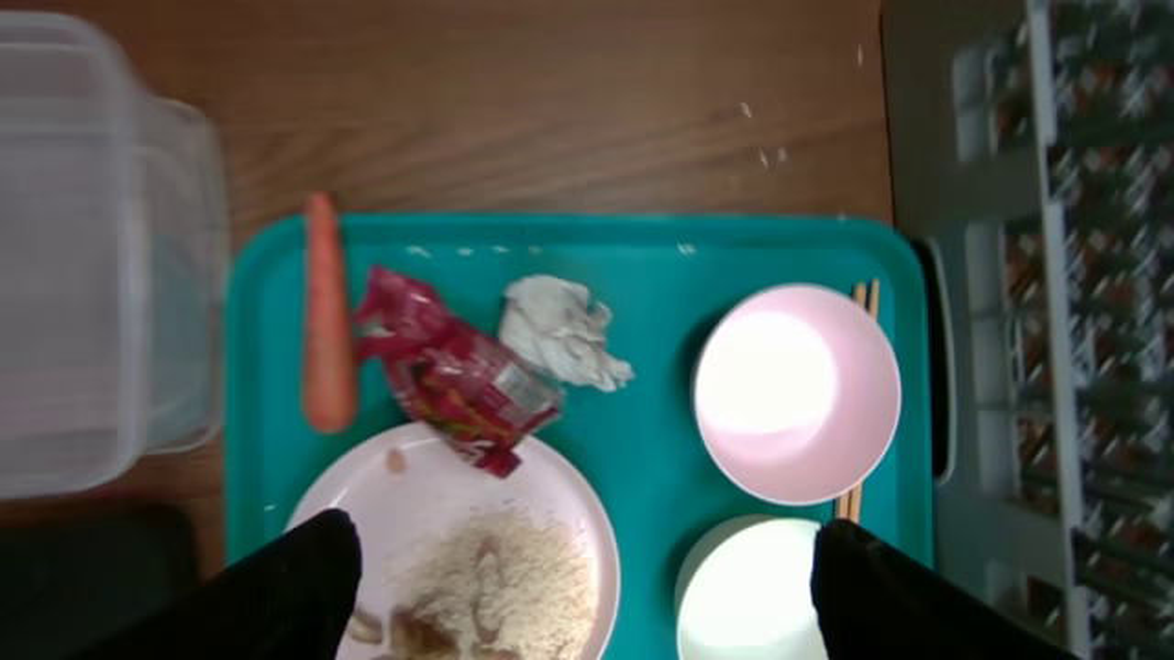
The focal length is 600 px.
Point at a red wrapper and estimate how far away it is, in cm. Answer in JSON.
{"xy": [466, 387], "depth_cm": 32.6}
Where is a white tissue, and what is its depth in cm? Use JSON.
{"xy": [553, 321], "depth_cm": 31.7}
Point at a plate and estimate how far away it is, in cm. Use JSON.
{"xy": [409, 505], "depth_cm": 33.9}
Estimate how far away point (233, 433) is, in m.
0.32
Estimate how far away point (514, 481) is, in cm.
34.8
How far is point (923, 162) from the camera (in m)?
0.36
